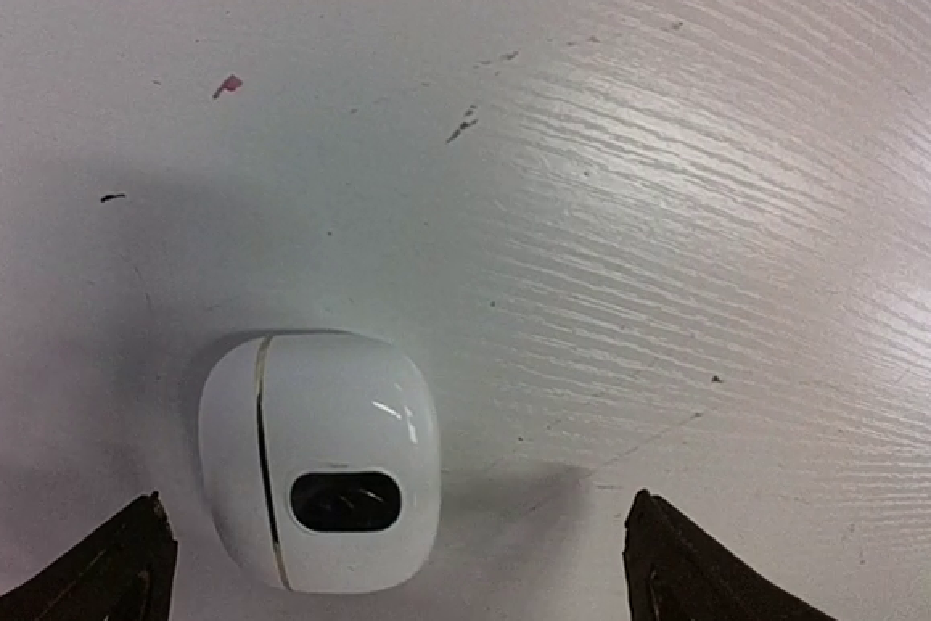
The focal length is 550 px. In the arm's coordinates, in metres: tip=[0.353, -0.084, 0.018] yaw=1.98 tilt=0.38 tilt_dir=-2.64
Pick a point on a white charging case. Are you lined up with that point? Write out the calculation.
White charging case: at (319, 431)
Going straight down, the gripper lands at: (402, 534)
Error right in the picture ≈ -0.013 m
Error up in the picture ≈ 0.022 m
Picture right, in the arm's axes = (cos(yaw), sin(yaw)) = (cos(1.98), sin(1.98)) = (-0.398, 0.917)
Picture up, in the arm's axes = (-sin(yaw), cos(yaw)) = (-0.917, -0.398)
Move = error right × picture right + error up × picture up = -0.013 × (-0.398, 0.917) + 0.022 × (-0.917, -0.398) = (-0.015, -0.021) m
Target = tip + move = (0.353, -0.084) + (-0.015, -0.021) = (0.338, -0.105) m
Distance to move = √((-0.015)² + (-0.021)²) = 0.026 m
Lined up (within 0.02 m)? 0.026 ≥ 0.02, so no
